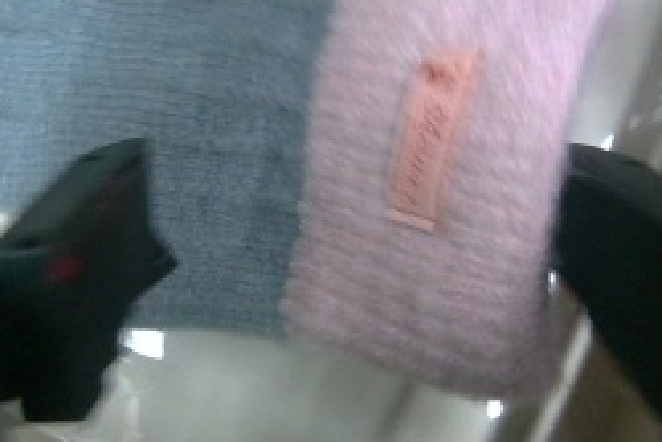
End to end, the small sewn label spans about 0.029 m.
